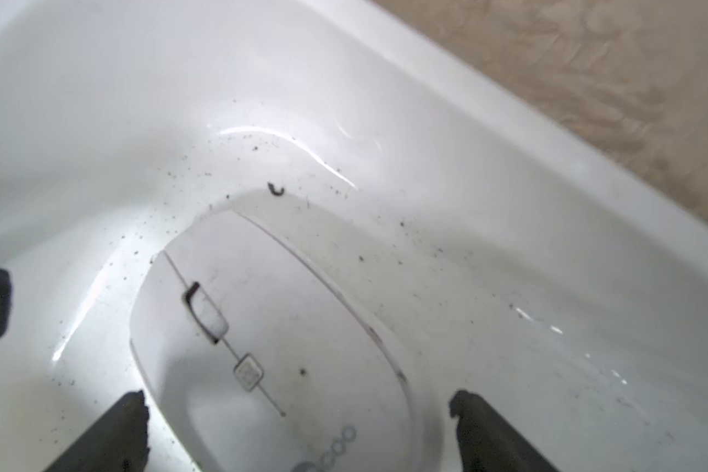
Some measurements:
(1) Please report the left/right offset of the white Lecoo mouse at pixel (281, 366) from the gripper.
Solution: Left 0.006 m.
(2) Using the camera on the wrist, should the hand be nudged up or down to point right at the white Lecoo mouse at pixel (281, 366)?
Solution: Up.
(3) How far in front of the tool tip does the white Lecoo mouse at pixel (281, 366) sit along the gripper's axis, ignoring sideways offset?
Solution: 0.006 m.
